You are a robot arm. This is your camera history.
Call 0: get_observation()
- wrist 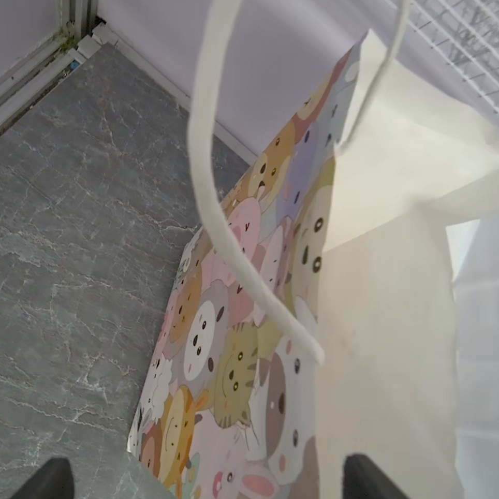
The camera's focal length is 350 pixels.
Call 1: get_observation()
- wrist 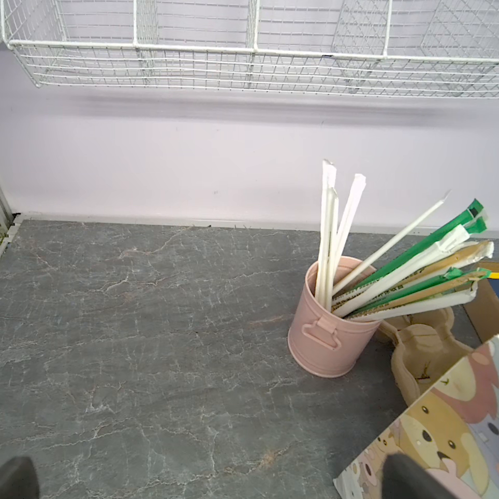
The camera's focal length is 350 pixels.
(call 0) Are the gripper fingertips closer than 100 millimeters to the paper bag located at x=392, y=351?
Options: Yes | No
No

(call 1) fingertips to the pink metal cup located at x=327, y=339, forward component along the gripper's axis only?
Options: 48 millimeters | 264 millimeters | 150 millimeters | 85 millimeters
264 millimeters

